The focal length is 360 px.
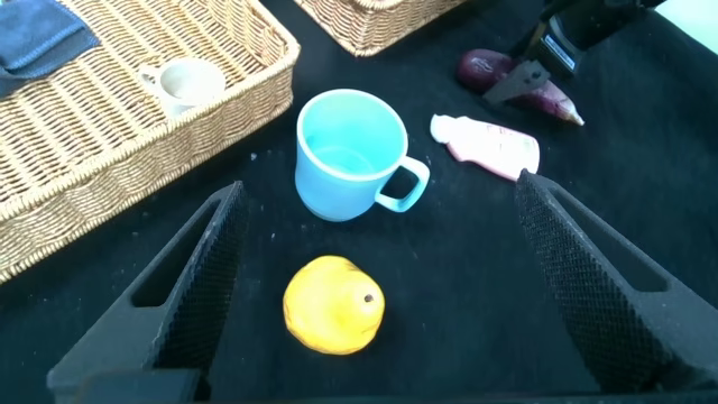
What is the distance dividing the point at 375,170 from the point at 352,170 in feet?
0.09

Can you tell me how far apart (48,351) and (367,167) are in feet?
0.89

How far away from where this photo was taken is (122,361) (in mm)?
65

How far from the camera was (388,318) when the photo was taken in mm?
300

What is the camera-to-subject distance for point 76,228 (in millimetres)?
270

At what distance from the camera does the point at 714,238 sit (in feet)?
1.35

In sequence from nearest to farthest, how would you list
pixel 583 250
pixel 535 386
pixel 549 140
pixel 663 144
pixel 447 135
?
pixel 583 250, pixel 535 386, pixel 447 135, pixel 549 140, pixel 663 144

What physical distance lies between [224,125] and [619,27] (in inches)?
14.37

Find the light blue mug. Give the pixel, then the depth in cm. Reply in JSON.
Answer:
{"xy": [350, 153], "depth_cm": 33.3}

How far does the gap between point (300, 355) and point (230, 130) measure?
19.9cm

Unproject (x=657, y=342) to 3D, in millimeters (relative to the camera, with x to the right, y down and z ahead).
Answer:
(56, 26, 66)

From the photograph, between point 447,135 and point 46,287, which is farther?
point 447,135

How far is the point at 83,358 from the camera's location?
0.07 m

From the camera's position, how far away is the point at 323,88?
1.299 ft

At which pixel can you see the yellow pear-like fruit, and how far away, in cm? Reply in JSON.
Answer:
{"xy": [333, 304], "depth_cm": 23.3}

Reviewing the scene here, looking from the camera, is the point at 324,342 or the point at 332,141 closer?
the point at 324,342

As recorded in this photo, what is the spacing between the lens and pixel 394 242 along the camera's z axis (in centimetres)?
33.2

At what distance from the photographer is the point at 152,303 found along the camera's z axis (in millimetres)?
79

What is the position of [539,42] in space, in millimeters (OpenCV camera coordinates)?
(178, -151, 341)
